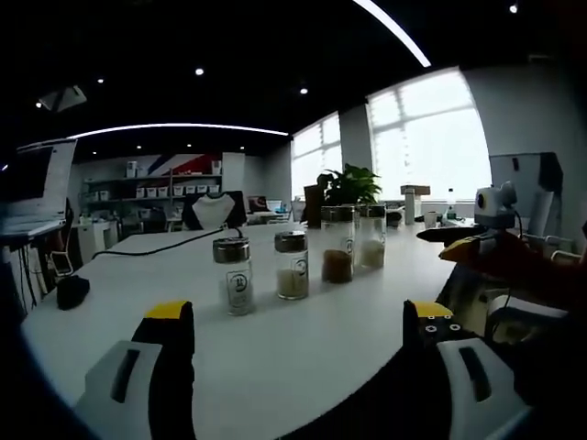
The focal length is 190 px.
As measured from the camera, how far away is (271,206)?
3670 mm

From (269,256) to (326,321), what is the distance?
314 mm

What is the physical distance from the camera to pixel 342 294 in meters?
0.25

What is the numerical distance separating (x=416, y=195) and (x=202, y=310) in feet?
6.25

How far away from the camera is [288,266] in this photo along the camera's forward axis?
240mm

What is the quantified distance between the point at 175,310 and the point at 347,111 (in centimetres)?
354.1

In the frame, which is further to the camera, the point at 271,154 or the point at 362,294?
the point at 271,154

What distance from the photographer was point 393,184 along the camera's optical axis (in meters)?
2.45

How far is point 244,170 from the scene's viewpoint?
17.016ft

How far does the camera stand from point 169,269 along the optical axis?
13.46 inches

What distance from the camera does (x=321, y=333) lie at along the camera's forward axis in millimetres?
166

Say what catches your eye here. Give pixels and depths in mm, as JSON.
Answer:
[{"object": "white table", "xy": [220, 353], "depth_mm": 128}]

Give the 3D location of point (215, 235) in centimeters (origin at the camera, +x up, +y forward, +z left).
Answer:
(-7.7, 87.6, 41.4)

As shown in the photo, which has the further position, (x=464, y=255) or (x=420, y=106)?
(x=420, y=106)

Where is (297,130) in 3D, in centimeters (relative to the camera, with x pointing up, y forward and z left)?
(204.4, 411.6, 5.7)

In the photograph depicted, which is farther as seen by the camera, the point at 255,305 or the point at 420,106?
the point at 420,106

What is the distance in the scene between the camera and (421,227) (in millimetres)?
912

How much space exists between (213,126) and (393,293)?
398.4 cm
